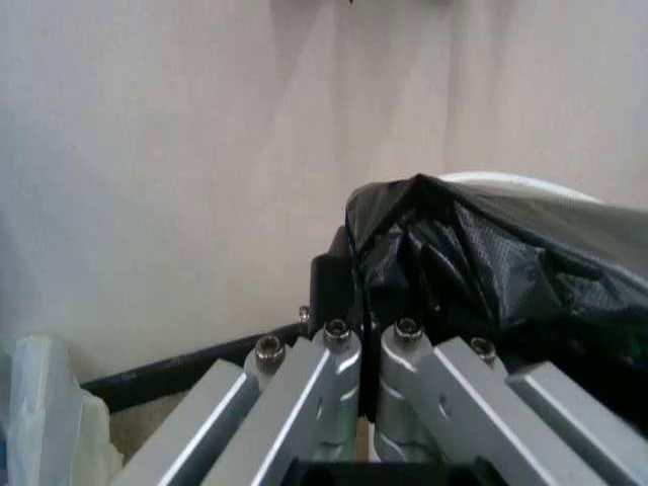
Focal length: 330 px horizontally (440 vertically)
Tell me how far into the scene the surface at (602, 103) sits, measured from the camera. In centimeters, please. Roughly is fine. Approximately 48 cm.
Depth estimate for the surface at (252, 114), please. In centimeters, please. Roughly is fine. Estimated at 36 cm.
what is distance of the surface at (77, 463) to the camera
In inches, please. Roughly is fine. Roughly 13 in from the viewpoint.
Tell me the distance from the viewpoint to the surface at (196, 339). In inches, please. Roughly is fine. That's 19 in.
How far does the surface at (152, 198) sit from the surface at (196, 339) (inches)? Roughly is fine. About 7 in apart.
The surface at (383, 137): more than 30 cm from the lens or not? yes
